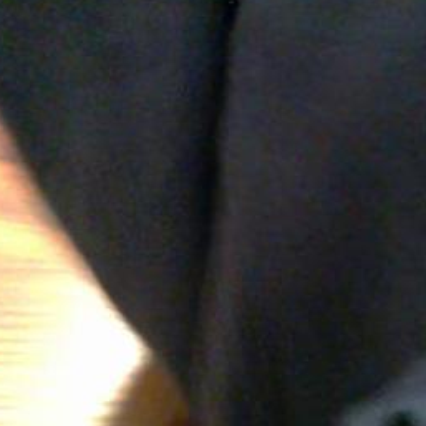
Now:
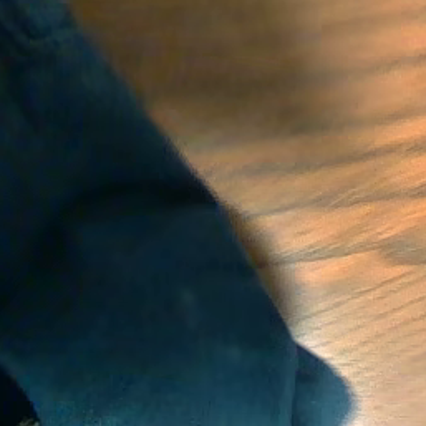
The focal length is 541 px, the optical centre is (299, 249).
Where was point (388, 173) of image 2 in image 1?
out of view
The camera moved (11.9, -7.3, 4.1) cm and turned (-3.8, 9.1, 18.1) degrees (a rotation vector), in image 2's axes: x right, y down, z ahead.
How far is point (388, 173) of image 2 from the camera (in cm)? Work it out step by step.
Match in image 1: out of view, so can't triangulate
Depth: about 16.1 cm
